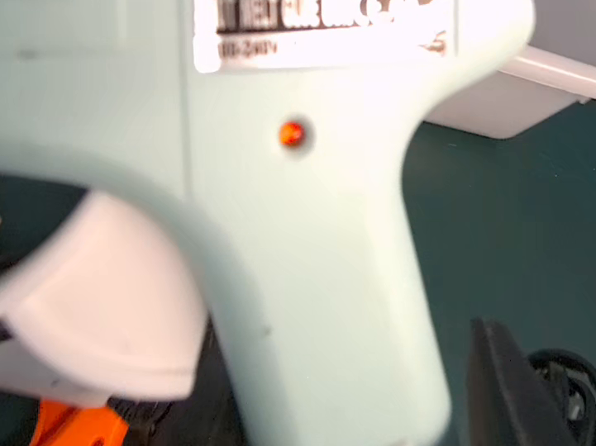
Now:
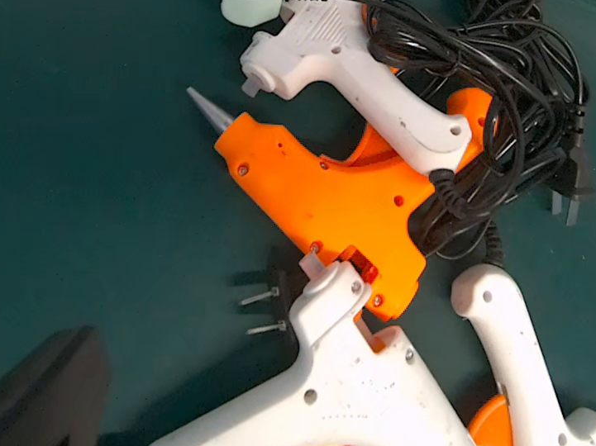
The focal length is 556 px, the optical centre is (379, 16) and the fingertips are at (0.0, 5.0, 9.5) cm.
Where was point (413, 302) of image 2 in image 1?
out of view
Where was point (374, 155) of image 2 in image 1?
[54, 423]
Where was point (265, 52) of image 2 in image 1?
out of view
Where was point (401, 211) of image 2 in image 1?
out of view
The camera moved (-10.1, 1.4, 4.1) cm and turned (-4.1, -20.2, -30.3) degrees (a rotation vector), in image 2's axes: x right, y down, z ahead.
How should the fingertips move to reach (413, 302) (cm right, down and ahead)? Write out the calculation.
Same point in image 1: out of view, so can't triangulate
Depth ≈ 25.0 cm
Right of the camera ≈ 1.5 cm
Down from the camera ≈ 12.0 cm
Offset = (right, down, depth) - fingertips = (1.5, 12.0, 25.0) - (0.0, 5.0, 9.5) = (1.5, 7.0, 15.5) cm
Between the fingers? no
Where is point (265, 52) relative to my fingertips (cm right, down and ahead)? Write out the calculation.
Same point in image 1: out of view, so can't triangulate
Depth ≈ 23.9 cm
Right of the camera = (x - centre x) × depth / focal length = (265 - 379) × 23.9 / 556 = -4.9 cm
Down from the camera = (y - centre y) × depth / focal length = (52 - 16) × 23.9 / 556 = 1.5 cm
Offset = (right, down, depth) - fingertips = (-4.9, 1.5, 23.9) - (0.0, 5.0, 9.5) = (-4.9, -3.5, 14.4) cm
Between the fingers? no
